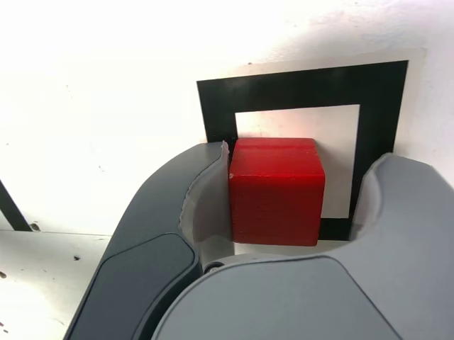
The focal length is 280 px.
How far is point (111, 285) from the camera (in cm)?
6.4
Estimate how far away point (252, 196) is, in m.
0.120
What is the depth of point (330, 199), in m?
0.161
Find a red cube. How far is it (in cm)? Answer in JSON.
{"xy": [277, 173], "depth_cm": 11.6}
